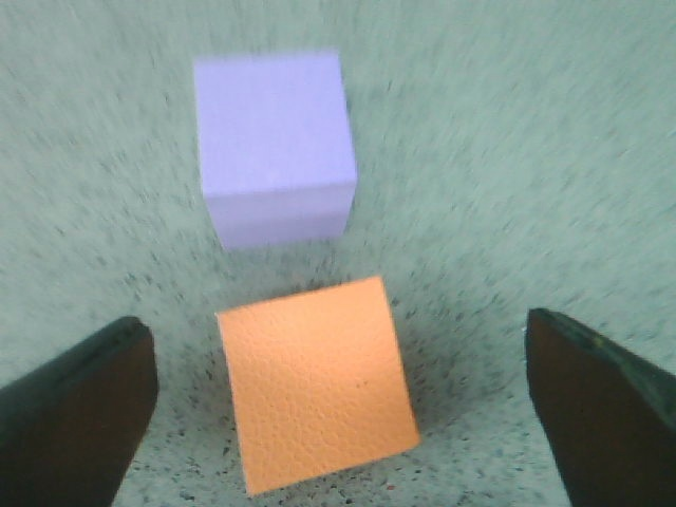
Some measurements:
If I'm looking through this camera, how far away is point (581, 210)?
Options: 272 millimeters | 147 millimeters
272 millimeters

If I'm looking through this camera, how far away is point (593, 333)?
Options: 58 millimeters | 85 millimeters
85 millimeters

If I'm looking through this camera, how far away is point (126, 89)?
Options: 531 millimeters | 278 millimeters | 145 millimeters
278 millimeters

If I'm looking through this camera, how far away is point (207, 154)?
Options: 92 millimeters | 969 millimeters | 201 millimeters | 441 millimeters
201 millimeters

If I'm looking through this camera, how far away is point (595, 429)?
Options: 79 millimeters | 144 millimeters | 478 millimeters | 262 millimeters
79 millimeters

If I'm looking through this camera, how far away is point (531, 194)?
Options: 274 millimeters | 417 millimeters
274 millimeters

